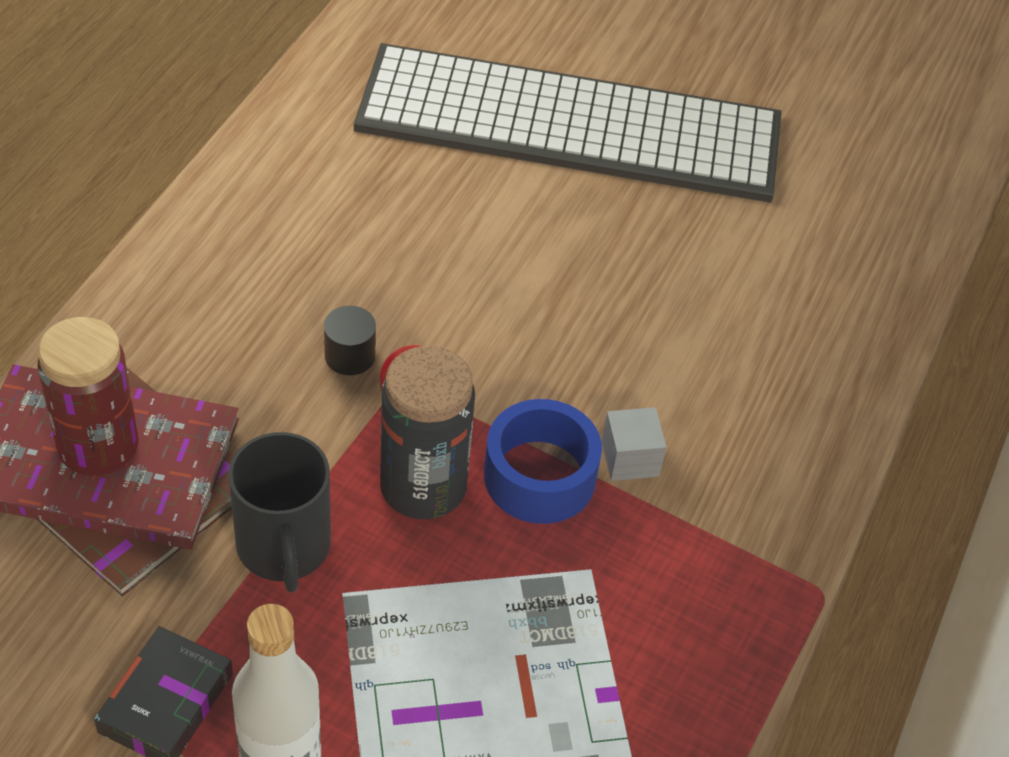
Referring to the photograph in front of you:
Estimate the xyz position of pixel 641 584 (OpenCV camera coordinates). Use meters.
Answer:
(0.115, 0.173, 1.407)

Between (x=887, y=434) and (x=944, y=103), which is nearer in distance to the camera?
(x=887, y=434)

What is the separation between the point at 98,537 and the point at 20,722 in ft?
0.549

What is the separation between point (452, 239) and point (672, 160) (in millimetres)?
247

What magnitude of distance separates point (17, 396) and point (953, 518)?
1324mm

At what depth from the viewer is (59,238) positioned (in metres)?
2.463

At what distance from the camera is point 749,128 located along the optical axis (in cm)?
174.4

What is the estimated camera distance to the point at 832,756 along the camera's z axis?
2.029 meters

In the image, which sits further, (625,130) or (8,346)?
(8,346)

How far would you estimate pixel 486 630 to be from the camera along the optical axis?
136.9cm

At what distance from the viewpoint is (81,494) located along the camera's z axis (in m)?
1.392

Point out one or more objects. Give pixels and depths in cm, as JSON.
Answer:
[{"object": "cylinder", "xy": [350, 340], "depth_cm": 149.4}, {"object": "keyboard", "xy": [572, 122], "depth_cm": 173.1}]

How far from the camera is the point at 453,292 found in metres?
1.596

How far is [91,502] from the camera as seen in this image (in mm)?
1387

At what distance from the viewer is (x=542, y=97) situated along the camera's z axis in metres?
1.755

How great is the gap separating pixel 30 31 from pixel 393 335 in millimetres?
1460

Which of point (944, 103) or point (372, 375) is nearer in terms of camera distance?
point (372, 375)

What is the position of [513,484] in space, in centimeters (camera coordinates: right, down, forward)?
(0.7, 8.9, 140.6)
